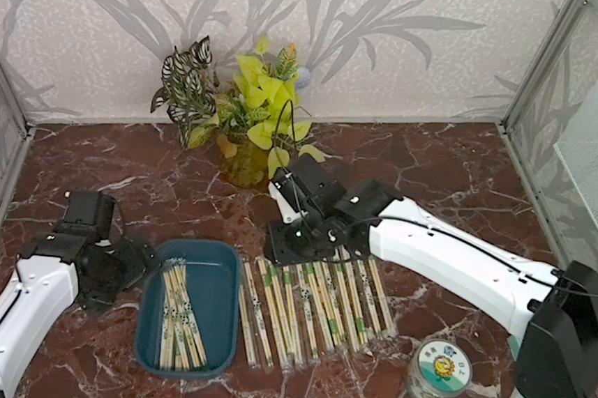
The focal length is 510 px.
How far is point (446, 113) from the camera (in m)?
1.273
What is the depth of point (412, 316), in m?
0.936
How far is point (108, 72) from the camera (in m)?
1.159
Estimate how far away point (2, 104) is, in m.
1.174
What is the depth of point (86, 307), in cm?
79.0
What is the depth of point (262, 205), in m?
1.094
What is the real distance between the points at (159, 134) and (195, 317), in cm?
47.0
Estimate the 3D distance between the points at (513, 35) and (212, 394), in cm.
93.9
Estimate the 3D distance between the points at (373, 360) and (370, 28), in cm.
65.6
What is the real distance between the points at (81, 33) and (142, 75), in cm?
15.6
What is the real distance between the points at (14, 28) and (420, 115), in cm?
94.8
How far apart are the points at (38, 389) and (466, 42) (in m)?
1.072
